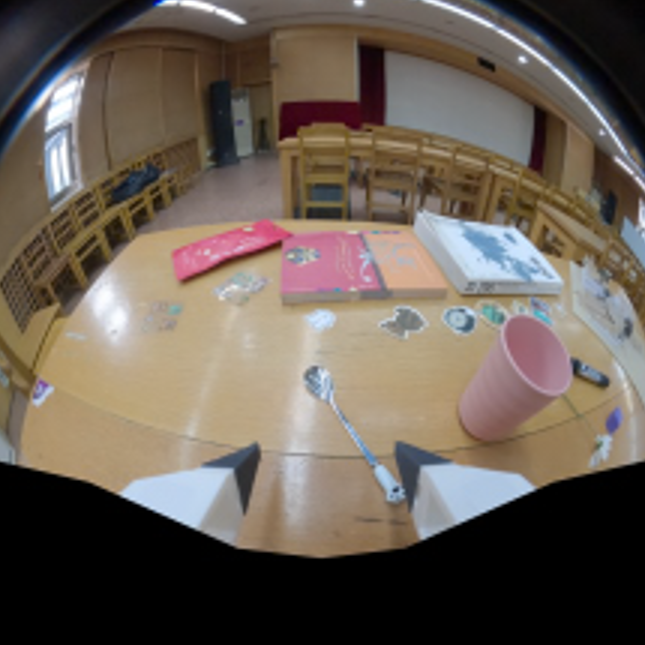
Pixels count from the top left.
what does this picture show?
it's a wide, fisheye-style view of a gripper over a wooden table scattered with a spoon, a cup, books and stickers in a meeting-style room.

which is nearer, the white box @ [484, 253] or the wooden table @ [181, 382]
the wooden table

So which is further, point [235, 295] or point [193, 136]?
point [193, 136]

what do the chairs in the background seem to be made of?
they look like they're made of wood.

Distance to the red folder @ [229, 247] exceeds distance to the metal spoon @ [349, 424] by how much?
20 cm

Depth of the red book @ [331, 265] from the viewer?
37 cm

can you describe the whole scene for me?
a two-jawed gripper is reaching over a wooden table with a metal spoon, a pink cup, some books, a red packet and a bunch of stickers on it. behind the table is a large room with wooden chairs, more tables and a big white screen at the front. there's also a row of chairs along the left wall near a window.

